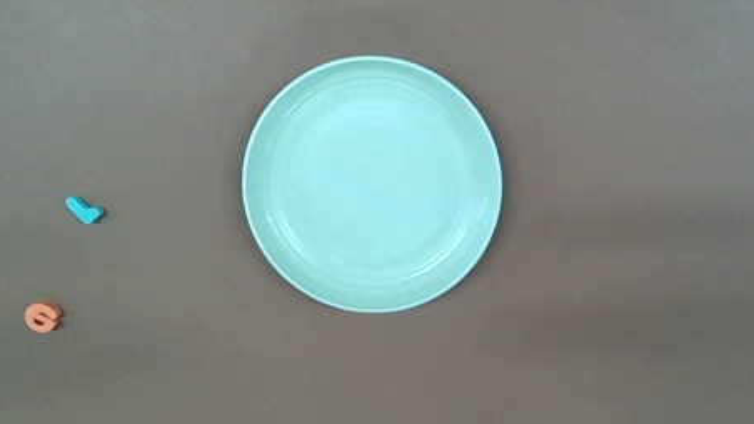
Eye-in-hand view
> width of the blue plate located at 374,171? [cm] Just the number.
19.8
